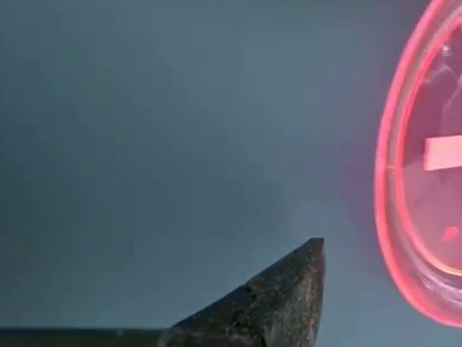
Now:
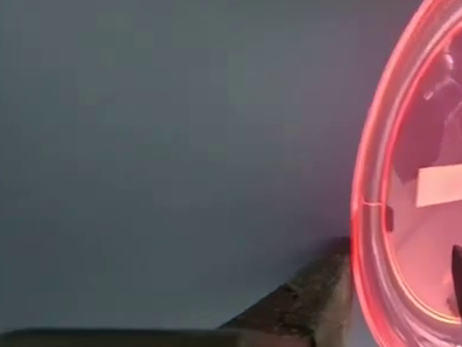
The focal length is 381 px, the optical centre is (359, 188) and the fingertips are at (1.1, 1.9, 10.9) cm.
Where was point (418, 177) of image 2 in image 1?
[426, 146]
